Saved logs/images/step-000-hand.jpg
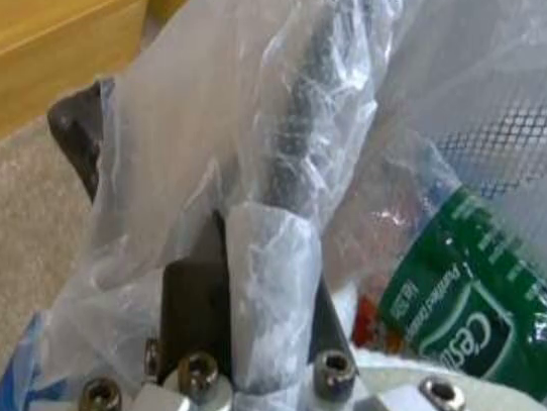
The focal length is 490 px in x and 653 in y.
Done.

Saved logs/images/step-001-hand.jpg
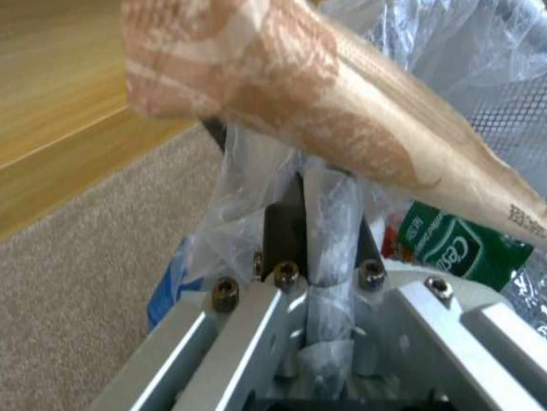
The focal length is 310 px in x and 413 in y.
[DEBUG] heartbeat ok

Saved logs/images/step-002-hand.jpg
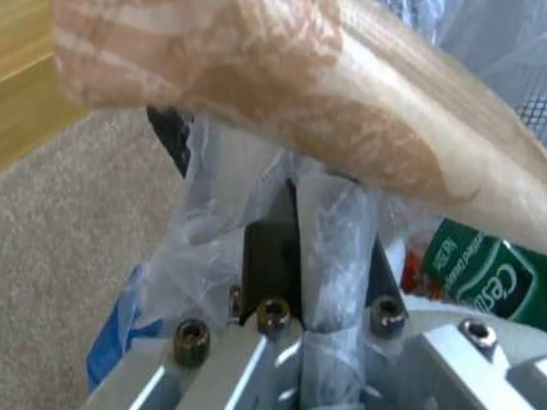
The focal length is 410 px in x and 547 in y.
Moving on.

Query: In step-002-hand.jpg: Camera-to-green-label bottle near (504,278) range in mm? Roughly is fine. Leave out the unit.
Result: 189
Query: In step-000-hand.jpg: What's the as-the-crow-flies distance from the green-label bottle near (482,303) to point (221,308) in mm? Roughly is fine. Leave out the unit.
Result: 126
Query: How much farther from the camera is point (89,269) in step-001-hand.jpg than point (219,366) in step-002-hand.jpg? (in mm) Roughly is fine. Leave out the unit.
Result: 310
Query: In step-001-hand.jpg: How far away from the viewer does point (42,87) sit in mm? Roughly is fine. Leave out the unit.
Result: 380
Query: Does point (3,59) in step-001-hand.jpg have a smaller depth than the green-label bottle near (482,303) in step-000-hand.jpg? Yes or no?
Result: no
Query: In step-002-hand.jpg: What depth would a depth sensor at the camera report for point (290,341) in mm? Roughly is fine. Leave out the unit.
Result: 98
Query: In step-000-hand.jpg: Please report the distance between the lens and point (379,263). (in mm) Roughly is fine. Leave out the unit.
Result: 225
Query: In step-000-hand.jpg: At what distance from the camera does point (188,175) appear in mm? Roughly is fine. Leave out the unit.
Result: 145
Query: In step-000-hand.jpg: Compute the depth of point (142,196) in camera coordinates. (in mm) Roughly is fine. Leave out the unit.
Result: 162
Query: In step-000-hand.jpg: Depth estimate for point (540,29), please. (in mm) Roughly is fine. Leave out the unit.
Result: 183
